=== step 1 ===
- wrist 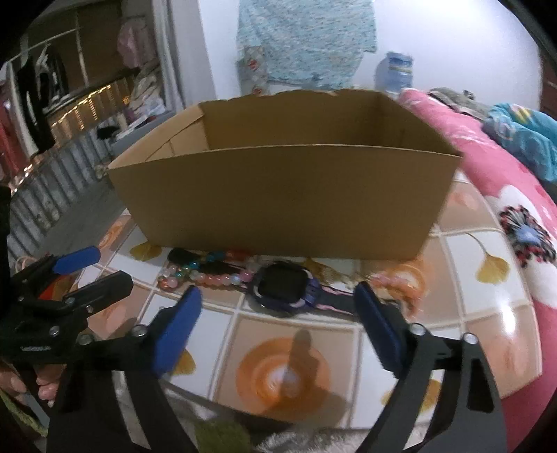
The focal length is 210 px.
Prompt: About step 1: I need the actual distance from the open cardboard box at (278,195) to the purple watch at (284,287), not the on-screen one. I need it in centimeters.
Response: 7.2 cm

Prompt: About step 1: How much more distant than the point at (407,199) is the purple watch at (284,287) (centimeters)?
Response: 3.4 cm

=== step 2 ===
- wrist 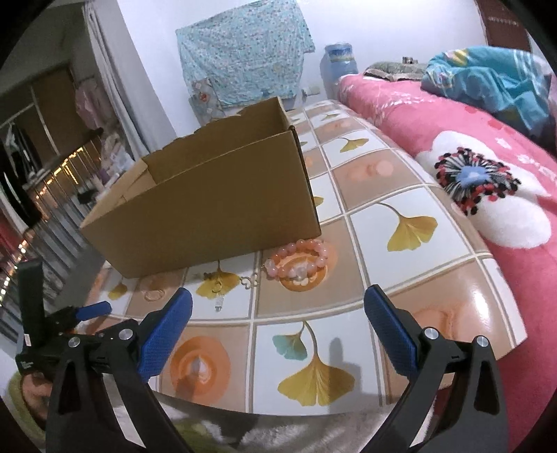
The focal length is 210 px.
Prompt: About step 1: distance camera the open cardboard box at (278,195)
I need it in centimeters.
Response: 15.2 cm

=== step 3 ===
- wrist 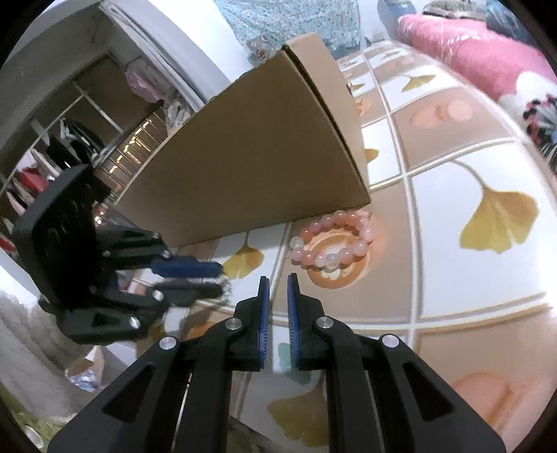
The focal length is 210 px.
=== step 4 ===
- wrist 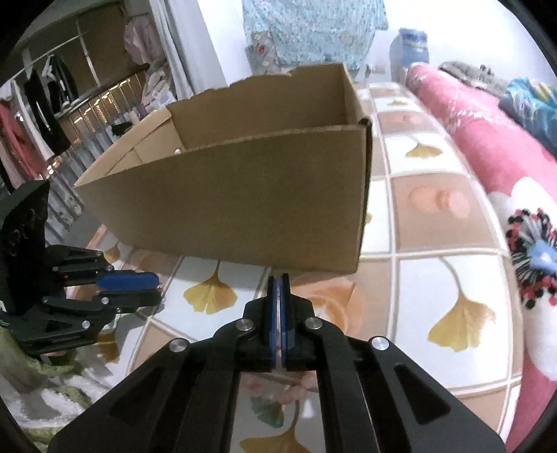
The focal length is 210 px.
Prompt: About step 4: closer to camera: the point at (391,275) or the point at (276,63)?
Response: the point at (391,275)

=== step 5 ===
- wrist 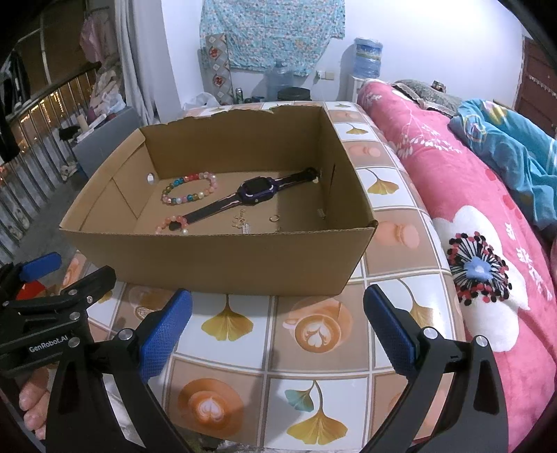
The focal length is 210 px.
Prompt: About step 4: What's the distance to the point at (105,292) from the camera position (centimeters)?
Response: 12.6 cm

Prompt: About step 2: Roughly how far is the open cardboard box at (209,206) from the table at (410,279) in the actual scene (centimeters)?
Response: 17.6 cm

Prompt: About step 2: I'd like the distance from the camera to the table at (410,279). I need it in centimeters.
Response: 13.3 cm

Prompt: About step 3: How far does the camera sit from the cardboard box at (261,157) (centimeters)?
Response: 12.2 cm

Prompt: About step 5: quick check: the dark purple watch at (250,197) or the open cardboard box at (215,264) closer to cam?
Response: the open cardboard box

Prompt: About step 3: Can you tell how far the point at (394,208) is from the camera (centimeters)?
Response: 11.7 cm

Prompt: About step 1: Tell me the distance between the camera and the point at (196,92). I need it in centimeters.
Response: 151.8 cm

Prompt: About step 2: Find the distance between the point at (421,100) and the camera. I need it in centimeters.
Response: 35.4 cm

